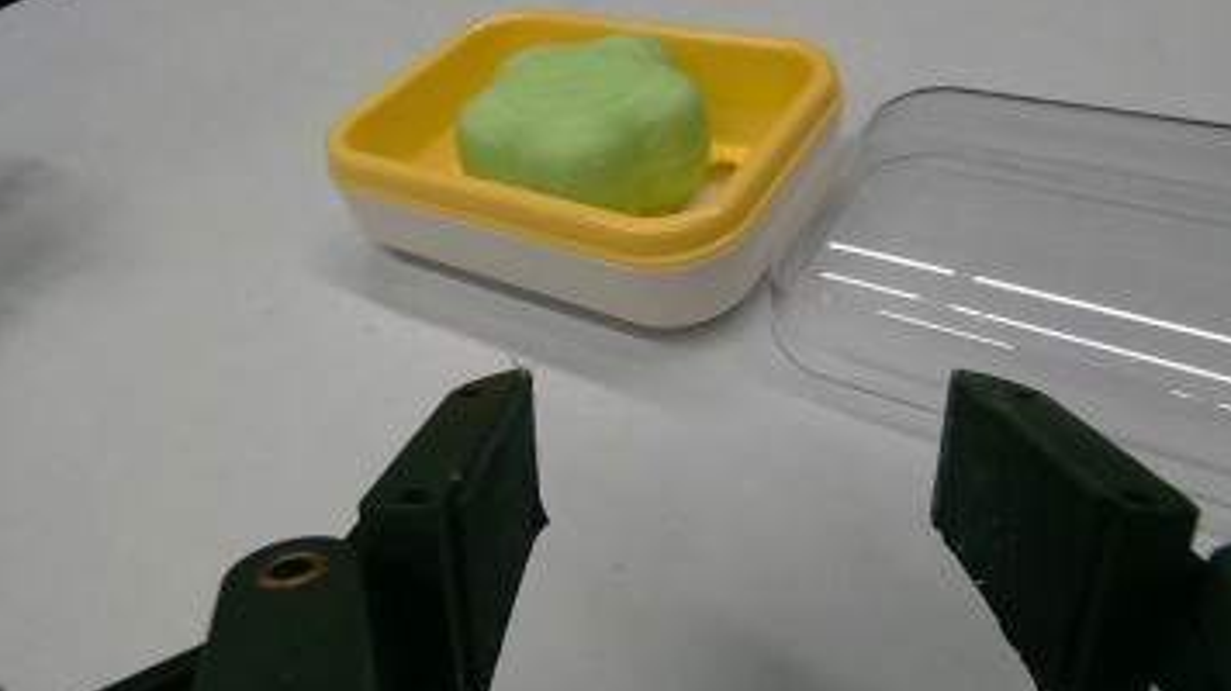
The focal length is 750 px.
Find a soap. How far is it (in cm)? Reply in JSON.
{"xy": [586, 129], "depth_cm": 17.7}
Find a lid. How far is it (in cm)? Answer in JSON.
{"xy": [1128, 260], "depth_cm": 18.5}
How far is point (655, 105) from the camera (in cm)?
18.2
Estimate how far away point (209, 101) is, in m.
0.32
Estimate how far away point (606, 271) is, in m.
0.17
